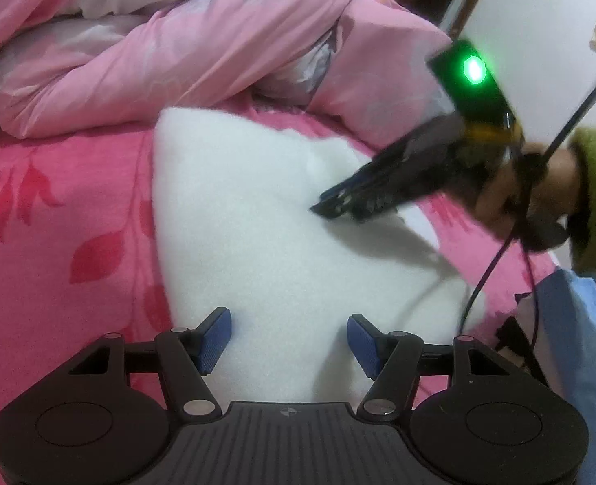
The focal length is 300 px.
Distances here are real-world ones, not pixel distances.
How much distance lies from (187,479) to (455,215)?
522mm

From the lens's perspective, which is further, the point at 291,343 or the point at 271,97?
the point at 271,97

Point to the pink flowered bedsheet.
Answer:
[44, 208]

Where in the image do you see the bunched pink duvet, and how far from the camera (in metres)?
(191, 49), 0.280 metres

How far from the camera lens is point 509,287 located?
15.99 inches

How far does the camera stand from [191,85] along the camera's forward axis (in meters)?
0.306

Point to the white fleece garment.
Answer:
(272,240)

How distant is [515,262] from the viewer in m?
0.470

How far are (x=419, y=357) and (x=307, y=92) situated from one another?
0.419 m

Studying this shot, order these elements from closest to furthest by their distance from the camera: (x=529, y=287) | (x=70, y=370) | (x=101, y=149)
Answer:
(x=70, y=370) < (x=101, y=149) < (x=529, y=287)

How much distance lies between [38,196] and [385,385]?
31.9 centimetres

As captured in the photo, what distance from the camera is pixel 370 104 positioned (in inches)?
16.12

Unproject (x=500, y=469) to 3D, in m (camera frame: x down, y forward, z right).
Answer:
(0.042, 0.035, 0.038)

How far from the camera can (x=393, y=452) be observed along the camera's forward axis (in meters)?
0.046

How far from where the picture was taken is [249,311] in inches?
6.11

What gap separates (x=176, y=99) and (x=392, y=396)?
1.179ft

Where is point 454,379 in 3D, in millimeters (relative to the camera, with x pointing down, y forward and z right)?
(36, 68, 42)

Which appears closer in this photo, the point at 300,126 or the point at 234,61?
the point at 234,61

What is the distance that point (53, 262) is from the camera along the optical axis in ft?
0.613

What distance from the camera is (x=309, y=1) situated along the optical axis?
0.304 meters
